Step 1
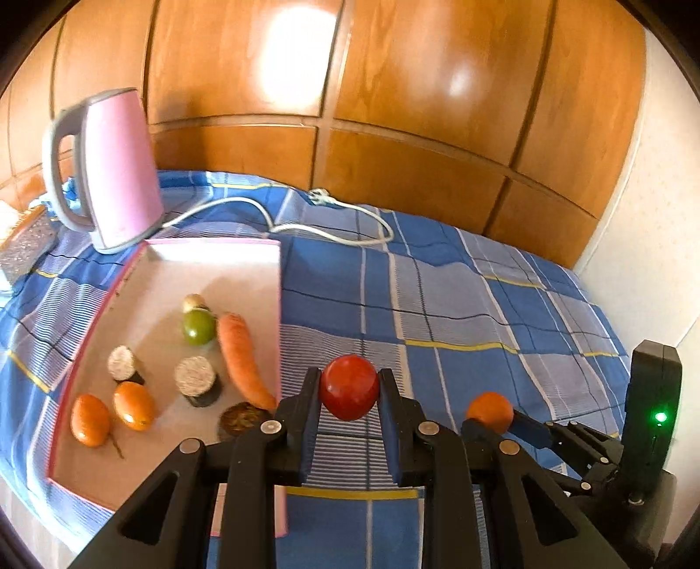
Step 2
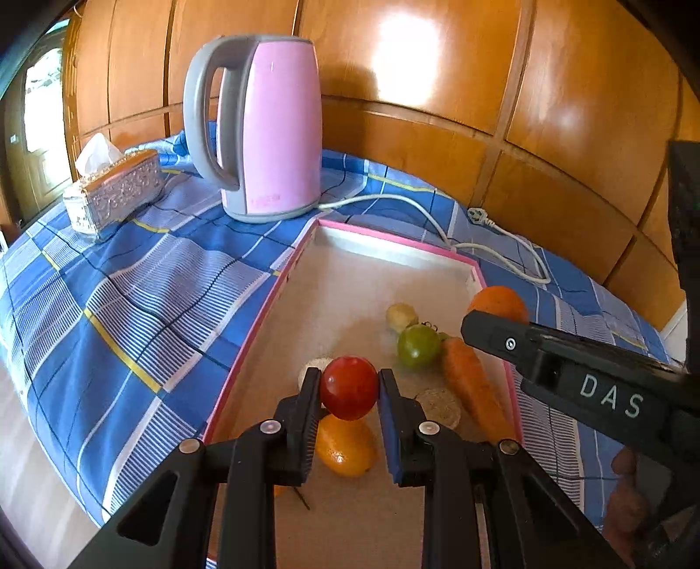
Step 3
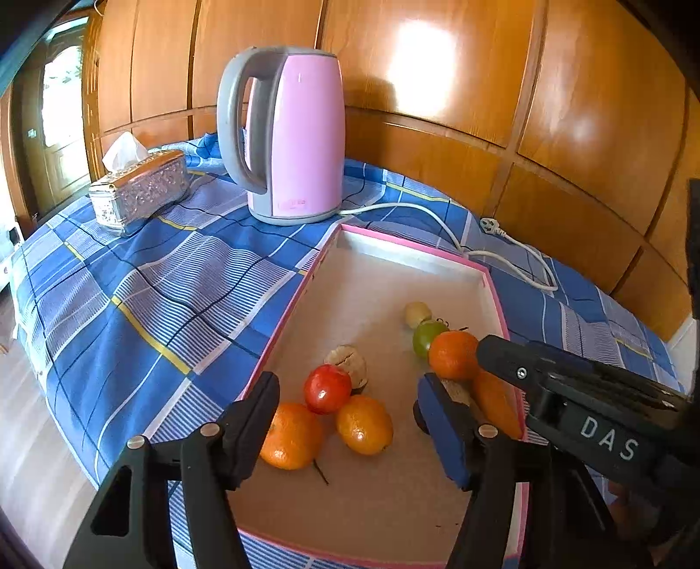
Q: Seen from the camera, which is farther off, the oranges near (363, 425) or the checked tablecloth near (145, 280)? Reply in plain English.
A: That's the checked tablecloth.
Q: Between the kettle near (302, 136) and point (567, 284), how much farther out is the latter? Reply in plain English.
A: Approximately 0.10 m.
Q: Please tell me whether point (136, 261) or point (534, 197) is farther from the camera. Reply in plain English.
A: Point (534, 197) is farther.
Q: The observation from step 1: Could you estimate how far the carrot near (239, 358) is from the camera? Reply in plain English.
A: About 0.18 m from the camera.
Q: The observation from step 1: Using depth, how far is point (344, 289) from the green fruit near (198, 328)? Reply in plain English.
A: Estimated: 0.17 m.
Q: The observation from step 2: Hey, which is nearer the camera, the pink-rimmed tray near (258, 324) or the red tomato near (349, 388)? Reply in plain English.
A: The red tomato is in front.
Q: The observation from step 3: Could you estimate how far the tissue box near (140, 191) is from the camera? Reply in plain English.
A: Its depth is about 0.30 m.
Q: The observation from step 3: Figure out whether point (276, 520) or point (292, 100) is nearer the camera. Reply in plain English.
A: Point (276, 520), by the look of it.
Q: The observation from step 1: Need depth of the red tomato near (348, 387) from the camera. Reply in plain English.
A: About 0.11 m from the camera.
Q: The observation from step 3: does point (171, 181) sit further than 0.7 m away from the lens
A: no
